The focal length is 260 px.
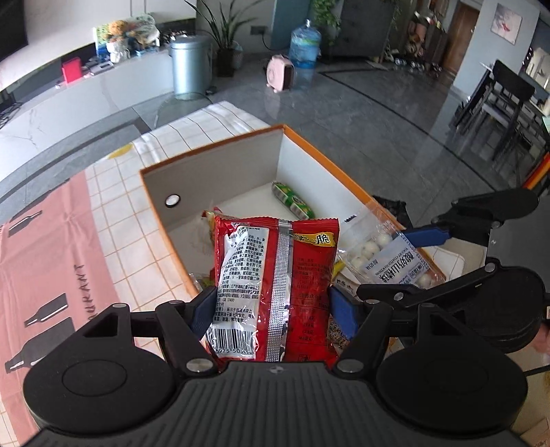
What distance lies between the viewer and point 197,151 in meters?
0.292

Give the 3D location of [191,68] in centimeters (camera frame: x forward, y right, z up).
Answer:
(125.1, -50.2, 95.7)

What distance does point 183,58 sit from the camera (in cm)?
118.3

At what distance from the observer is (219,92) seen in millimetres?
1488

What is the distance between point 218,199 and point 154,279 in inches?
5.90

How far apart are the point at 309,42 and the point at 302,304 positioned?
2.351 meters

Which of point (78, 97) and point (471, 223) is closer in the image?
point (471, 223)

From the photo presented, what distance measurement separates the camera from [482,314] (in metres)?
0.096

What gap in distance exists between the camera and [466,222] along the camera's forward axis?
15.7 centimetres

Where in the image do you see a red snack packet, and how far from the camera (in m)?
(275, 285), 0.136 m

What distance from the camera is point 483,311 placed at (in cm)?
9.6

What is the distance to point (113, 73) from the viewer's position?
1079 millimetres

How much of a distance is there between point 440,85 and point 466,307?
427.3cm

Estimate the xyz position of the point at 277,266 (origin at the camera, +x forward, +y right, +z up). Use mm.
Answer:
(141, 1, -21)

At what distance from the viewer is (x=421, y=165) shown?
1.265 meters

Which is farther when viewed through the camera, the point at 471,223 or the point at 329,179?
the point at 329,179

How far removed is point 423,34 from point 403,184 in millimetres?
4168

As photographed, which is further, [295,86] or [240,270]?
[295,86]
